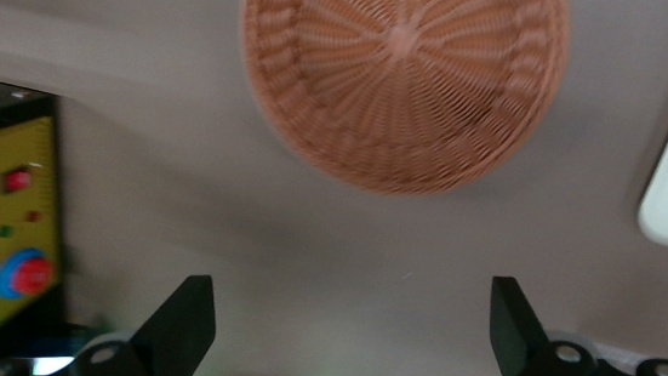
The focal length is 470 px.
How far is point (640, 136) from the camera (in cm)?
46.7
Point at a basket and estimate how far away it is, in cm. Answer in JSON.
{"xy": [405, 16], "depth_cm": 45.4}
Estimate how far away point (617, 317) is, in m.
0.528
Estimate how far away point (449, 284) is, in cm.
54.6
